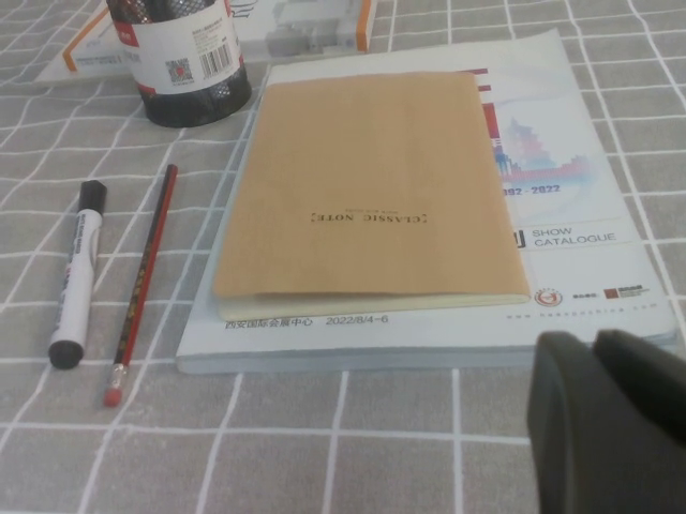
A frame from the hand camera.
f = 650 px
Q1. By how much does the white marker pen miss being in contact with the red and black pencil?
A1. 1.5 cm

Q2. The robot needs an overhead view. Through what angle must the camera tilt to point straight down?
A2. 49 degrees

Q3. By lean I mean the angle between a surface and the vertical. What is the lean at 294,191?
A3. 87 degrees

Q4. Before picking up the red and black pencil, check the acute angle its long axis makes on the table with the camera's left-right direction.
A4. 87 degrees

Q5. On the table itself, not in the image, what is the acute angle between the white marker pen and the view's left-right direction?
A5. 79 degrees

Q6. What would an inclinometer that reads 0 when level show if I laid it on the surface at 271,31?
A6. 2 degrees

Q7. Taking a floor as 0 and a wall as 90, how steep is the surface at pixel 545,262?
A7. 0 degrees

